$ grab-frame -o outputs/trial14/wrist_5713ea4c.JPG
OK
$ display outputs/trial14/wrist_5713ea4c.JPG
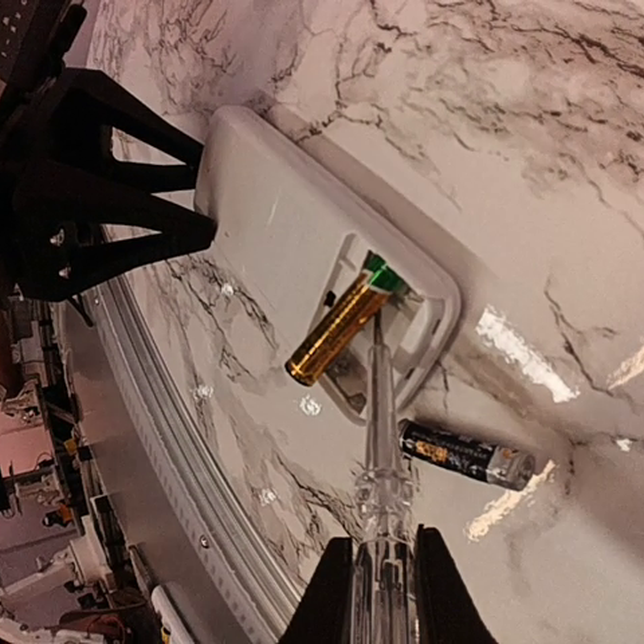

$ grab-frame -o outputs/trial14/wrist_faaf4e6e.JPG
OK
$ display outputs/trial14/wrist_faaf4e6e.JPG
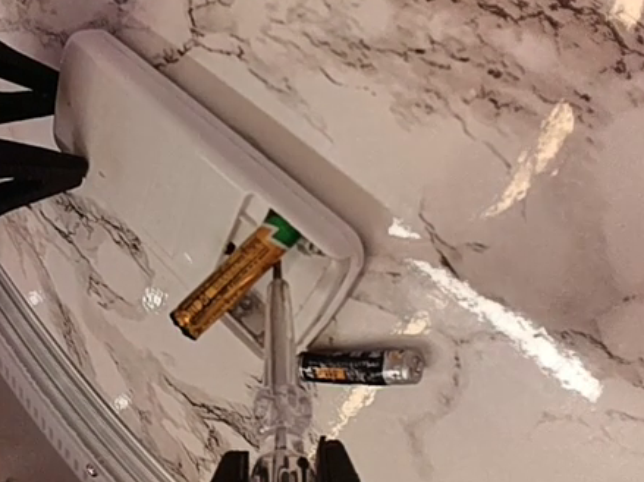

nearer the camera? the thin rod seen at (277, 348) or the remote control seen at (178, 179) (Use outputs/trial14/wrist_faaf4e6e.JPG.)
the thin rod
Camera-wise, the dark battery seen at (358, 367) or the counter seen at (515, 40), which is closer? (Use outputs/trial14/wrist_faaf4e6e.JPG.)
the counter
